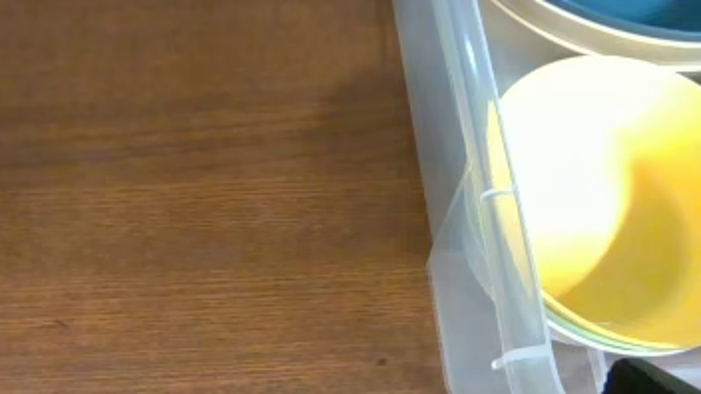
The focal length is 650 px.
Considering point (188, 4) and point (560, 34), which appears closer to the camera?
point (560, 34)

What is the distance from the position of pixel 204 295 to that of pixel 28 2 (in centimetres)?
19.3

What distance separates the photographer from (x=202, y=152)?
31.7cm

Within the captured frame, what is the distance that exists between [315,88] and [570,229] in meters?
0.143

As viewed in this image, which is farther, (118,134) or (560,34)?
(118,134)

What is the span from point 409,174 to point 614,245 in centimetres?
10.0

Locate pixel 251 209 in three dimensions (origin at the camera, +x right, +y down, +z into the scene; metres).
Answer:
(-0.048, 0.006, 0.309)

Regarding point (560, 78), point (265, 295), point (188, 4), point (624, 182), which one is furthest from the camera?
point (188, 4)

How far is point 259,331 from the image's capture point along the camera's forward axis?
289 millimetres

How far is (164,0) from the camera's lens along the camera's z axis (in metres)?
0.348

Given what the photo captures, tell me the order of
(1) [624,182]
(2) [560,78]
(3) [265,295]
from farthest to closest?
(1) [624,182] > (3) [265,295] > (2) [560,78]

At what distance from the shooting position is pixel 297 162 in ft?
1.052

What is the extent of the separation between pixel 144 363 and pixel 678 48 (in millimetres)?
262

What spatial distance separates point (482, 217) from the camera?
6.99 inches

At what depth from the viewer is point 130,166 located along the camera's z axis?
0.309m

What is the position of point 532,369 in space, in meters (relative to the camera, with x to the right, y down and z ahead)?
(0.044, 0.042, 0.163)

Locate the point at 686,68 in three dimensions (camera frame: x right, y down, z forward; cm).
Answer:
(14.6, -5.6, 29.2)

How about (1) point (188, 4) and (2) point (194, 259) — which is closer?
(2) point (194, 259)

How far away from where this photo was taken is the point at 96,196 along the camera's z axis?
0.302m

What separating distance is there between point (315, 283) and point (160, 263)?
72 millimetres

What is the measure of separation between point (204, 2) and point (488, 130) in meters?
0.224

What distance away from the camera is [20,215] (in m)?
0.294

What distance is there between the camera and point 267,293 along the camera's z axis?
295 millimetres
